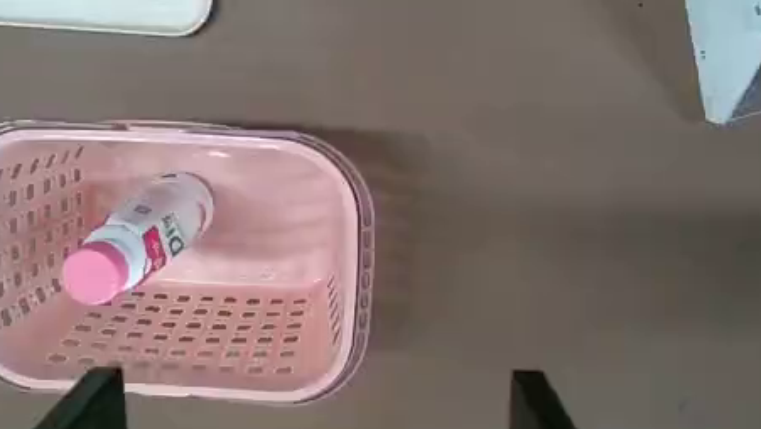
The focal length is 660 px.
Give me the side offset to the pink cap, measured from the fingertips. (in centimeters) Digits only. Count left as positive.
16.6

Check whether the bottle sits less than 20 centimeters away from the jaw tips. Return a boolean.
false

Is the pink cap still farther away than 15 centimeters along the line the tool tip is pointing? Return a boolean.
true

